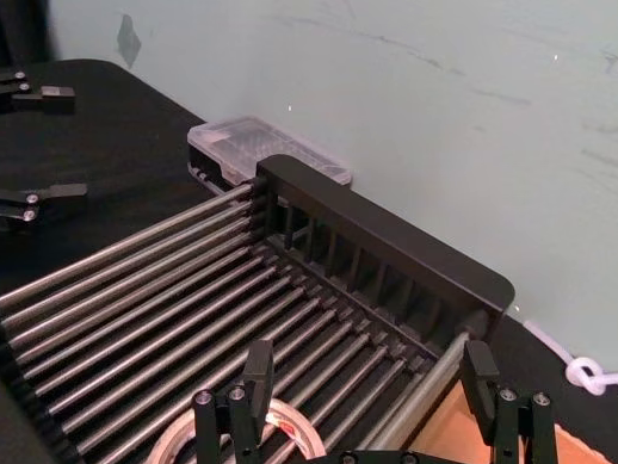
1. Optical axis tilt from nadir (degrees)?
52 deg
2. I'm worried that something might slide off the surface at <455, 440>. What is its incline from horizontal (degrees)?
1 deg
